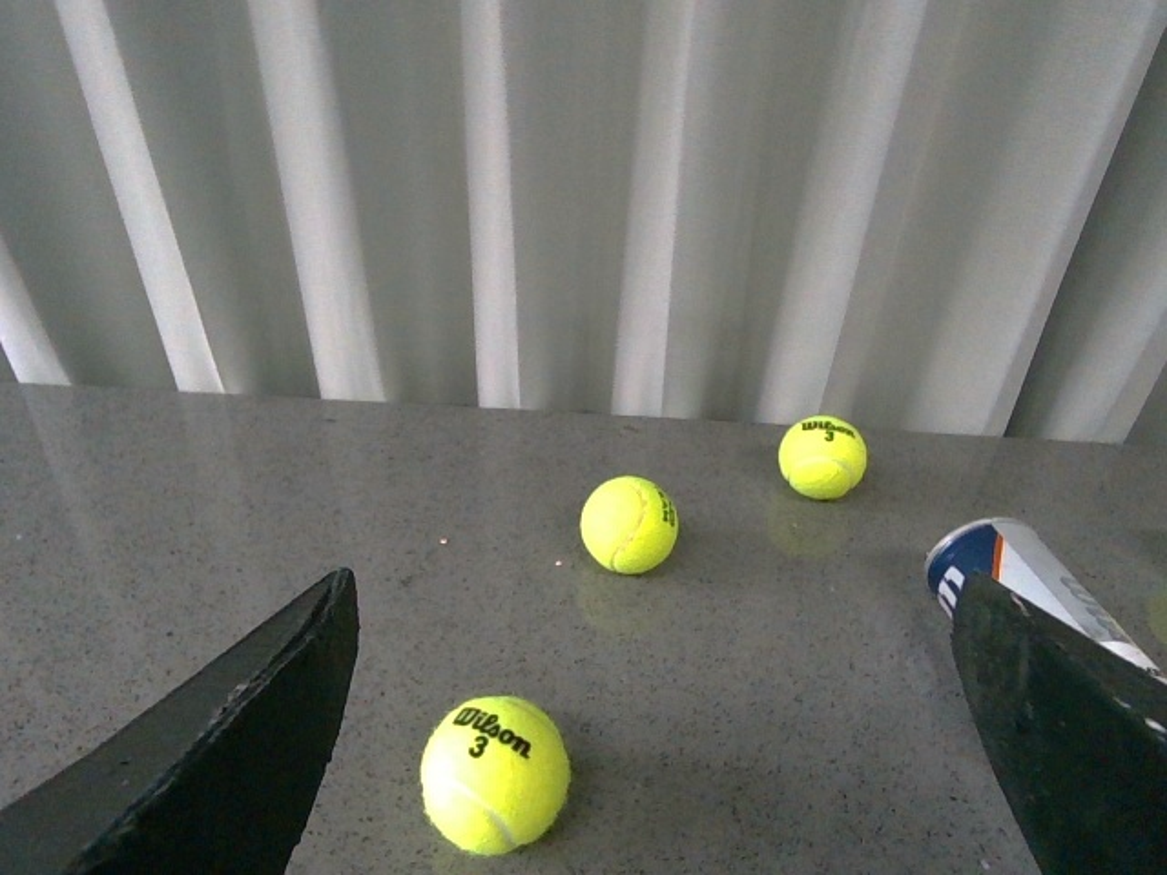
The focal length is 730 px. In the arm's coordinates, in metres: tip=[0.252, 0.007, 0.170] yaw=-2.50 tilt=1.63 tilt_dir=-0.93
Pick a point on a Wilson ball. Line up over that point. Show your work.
Wilson ball: at (495, 775)
Where the gripper would land: below the image
Gap right in the image ~ -0.041 m
Gap up in the image ~ 0.134 m
Image right, in the arm's axes = (cos(yaw), sin(yaw)) = (cos(-2.50), sin(-2.50)) = (-0.801, -0.598)
Image up, in the arm's axes = (-sin(yaw), cos(yaw)) = (0.598, -0.801)
Move = gap right * image right + gap up * image up = -0.041 * (-0.801, -0.598) + 0.134 * (0.598, -0.801) = (0.113, -0.083) m
Target = tip + move = (0.252, 0.007) + (0.113, -0.083) = (0.365, -0.076) m
Length of the move = sqrt(0.113**2 + (-0.083)**2) = 0.140 m
Lined up before moving (within 0.02 m)? 0.140 >= 0.02, so no
